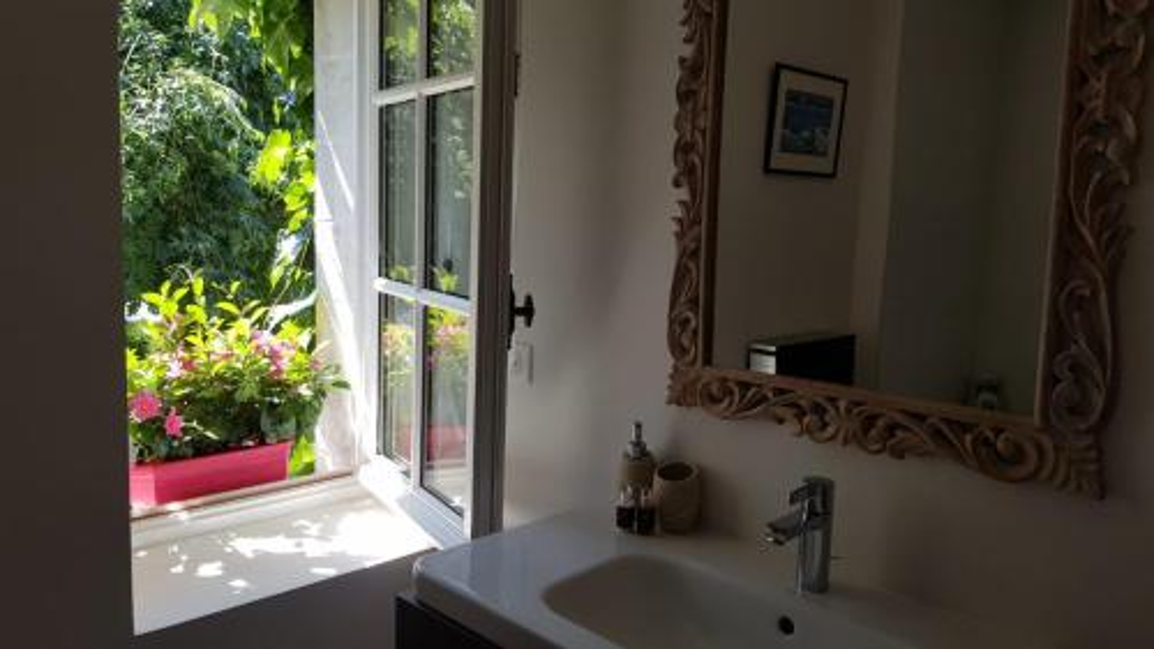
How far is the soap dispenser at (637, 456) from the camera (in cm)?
143.9
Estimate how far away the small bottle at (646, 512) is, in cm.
139.0
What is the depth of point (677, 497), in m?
1.40
